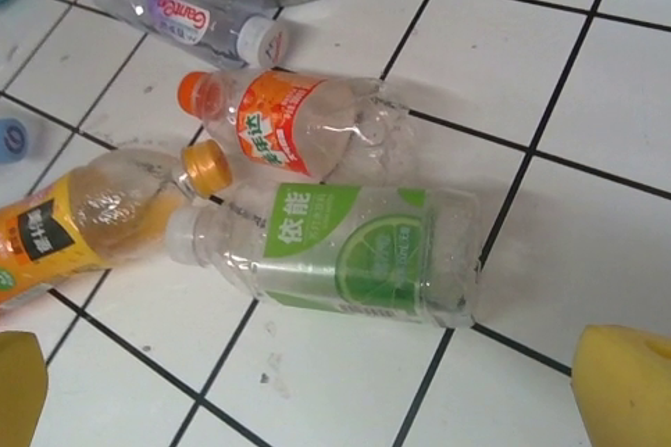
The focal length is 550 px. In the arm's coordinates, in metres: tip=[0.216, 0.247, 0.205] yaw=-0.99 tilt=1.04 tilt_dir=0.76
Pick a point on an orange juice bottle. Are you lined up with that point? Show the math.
Orange juice bottle: at (103, 215)
Spot straight below the gripper: (431, 438)
Error right in the image ≈ -0.158 m
Error up in the image ≈ 0.112 m
Image right, in the arm's axes = (cos(yaw), sin(yaw)) = (cos(-0.99), sin(-0.99)) = (0.549, -0.836)
Image up, in the arm's axes = (-sin(yaw), cos(yaw)) = (0.836, 0.549)
Move = error right × image right + error up × image up = -0.158 × (0.549, -0.836) + 0.112 × (0.836, 0.549) = (0.007, 0.194) m
Goal = tip + move = (0.216, 0.247) + (0.007, 0.194) = (0.223, 0.441) m
Length of the move = √(0.007² + 0.194²) = 0.194 m
Lined up (within 0.02 m)? 0.194 ≥ 0.02, so no
